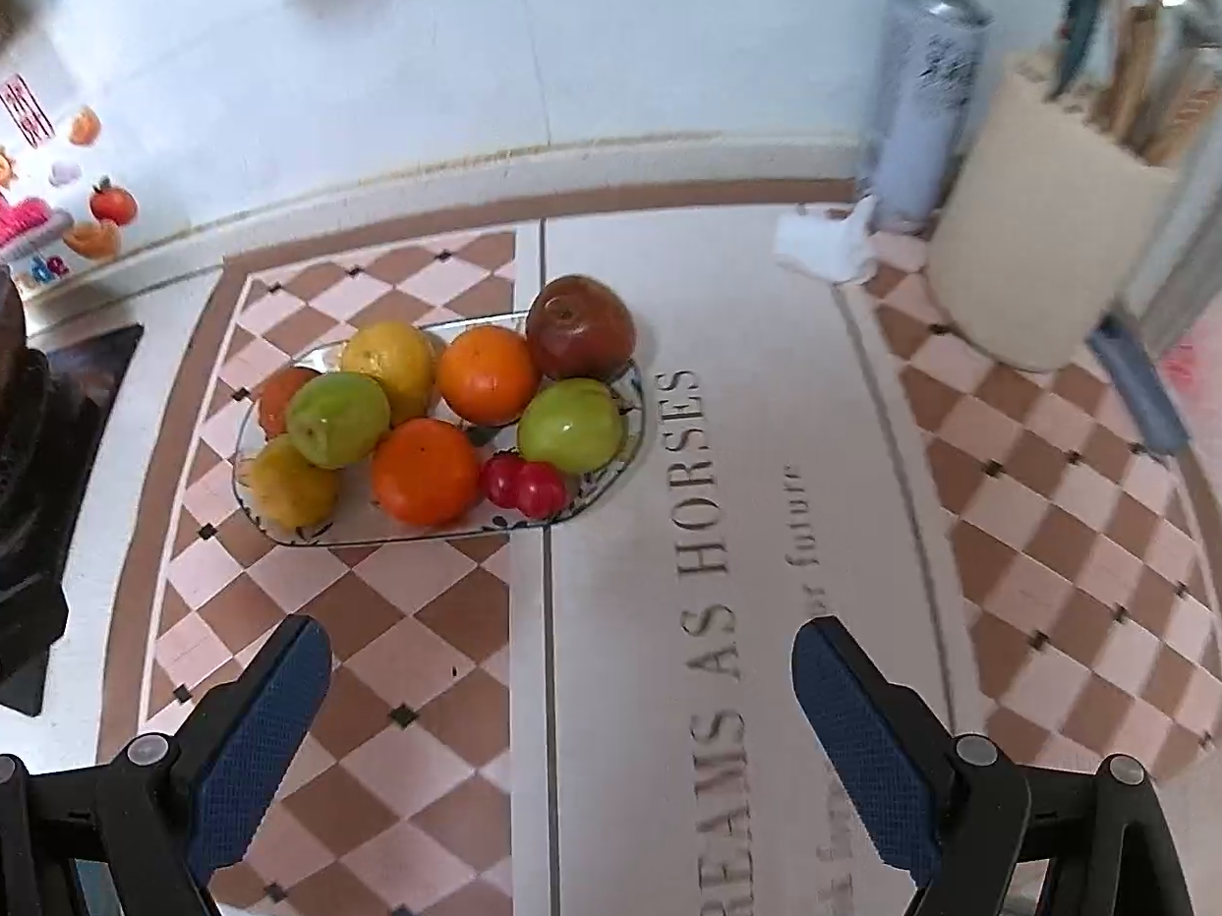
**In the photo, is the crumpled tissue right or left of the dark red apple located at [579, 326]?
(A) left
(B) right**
B

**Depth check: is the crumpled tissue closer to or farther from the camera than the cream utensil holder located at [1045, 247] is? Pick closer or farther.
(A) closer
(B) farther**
B

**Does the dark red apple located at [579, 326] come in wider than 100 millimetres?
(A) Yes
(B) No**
B

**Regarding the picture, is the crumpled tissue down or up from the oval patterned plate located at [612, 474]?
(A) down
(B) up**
B

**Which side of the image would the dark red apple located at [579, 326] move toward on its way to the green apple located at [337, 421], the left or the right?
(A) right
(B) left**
B

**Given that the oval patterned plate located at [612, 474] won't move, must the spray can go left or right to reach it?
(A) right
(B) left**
B

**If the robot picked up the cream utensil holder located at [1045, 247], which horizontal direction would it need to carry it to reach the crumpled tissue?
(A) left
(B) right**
A

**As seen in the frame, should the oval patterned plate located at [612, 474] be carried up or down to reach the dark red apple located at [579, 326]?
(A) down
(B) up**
B

